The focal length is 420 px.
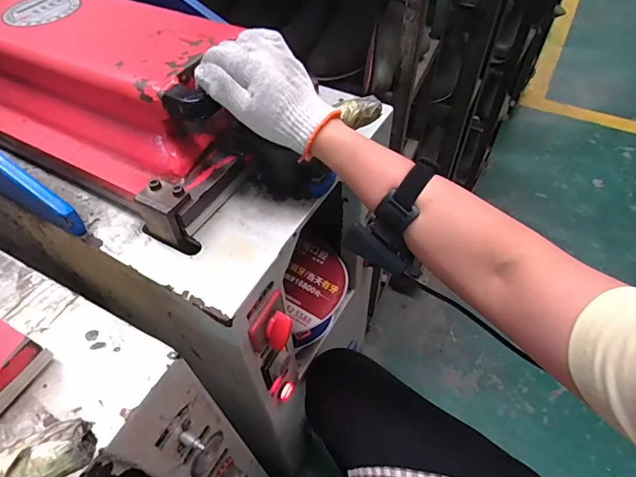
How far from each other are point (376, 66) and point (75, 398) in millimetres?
587

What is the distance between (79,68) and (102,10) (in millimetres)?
134

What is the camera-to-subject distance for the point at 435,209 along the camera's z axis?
0.384m

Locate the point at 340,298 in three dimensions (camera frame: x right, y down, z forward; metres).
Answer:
(0.040, 0.109, 0.766)

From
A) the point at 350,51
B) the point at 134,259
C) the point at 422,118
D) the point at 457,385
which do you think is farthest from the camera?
the point at 457,385

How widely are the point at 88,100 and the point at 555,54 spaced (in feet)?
8.660

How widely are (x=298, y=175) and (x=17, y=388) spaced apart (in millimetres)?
337

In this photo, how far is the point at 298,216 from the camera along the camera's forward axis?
1.583 feet

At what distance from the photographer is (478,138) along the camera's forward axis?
134.3 cm

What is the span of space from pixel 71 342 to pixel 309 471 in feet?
2.836

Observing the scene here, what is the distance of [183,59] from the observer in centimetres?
45.1

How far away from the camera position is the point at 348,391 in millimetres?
726

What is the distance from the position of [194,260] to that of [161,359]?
11.0 cm

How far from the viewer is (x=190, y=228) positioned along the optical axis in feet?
1.550

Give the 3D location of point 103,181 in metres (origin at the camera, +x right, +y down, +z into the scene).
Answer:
(-0.248, -0.065, 0.480)

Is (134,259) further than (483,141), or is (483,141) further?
(483,141)

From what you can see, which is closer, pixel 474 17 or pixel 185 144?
pixel 185 144

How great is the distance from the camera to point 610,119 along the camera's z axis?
6.480 feet

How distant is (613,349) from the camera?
0.266m

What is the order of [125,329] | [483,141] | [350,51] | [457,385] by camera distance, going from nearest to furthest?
1. [125,329]
2. [350,51]
3. [457,385]
4. [483,141]

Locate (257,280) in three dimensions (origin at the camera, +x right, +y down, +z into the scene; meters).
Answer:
(-0.062, 0.043, 0.432)

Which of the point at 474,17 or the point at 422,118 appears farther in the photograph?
the point at 422,118

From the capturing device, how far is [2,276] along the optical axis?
1.451 feet
